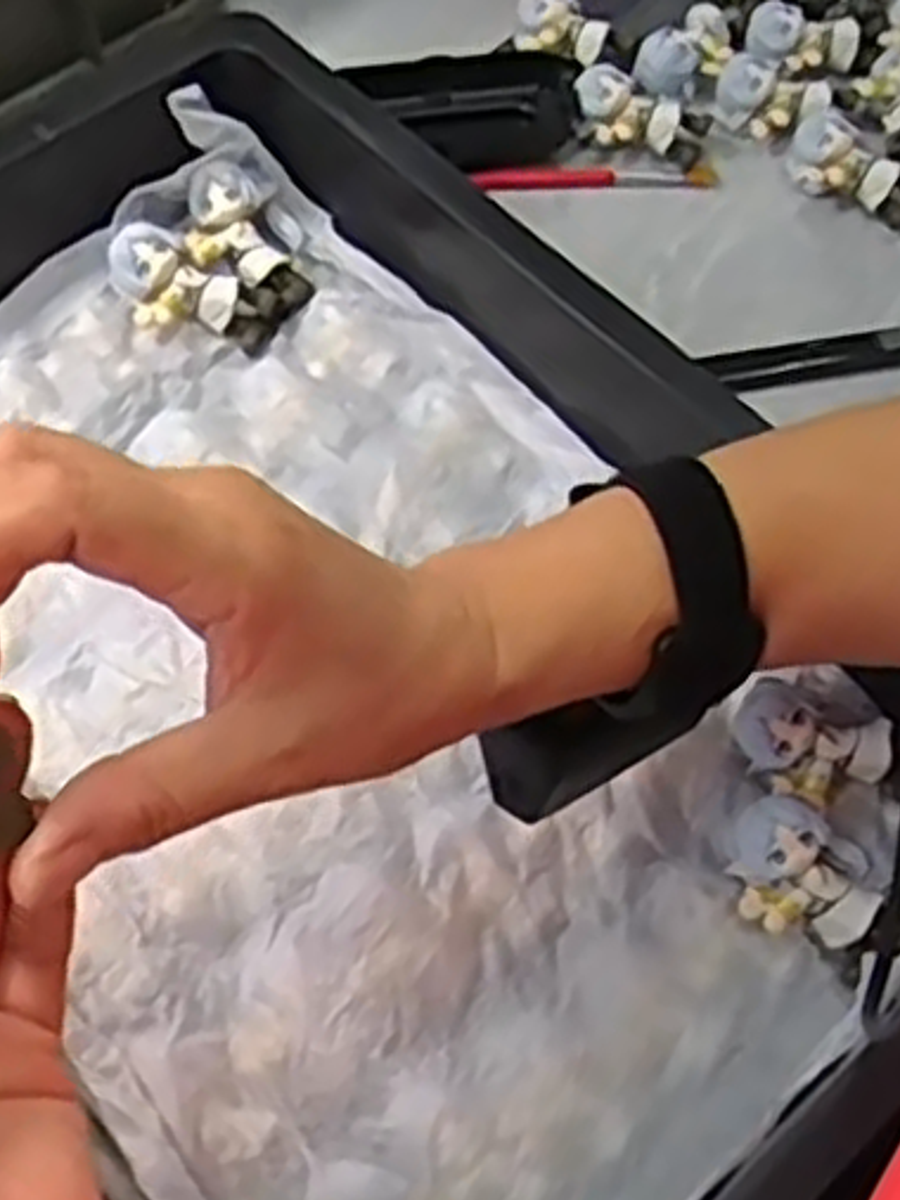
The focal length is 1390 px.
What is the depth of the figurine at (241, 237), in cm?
54.9
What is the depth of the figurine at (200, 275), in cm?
53.9
